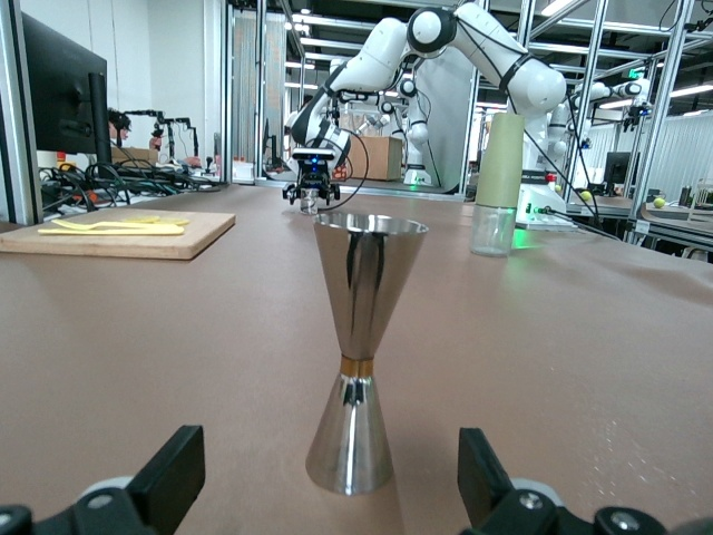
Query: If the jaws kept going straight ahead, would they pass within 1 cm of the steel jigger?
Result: No
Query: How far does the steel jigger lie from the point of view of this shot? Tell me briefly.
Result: Approximately 18.6 cm.
